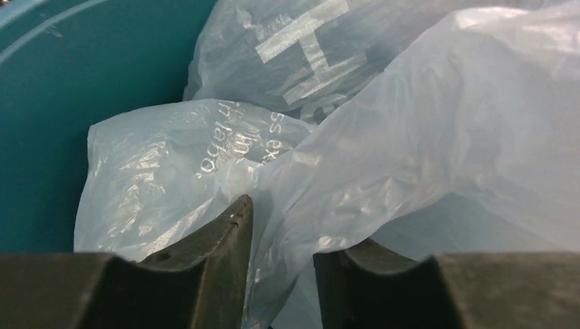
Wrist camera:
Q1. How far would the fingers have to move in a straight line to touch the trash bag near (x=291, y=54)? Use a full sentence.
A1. The trash bag near (x=291, y=54) sits 8.2 centimeters from the gripper's fingertips.

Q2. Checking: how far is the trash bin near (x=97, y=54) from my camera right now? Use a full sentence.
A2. Relative to the camera, the trash bin sits at a depth of 13.7 centimeters.

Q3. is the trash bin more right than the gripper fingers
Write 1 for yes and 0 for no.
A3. 0

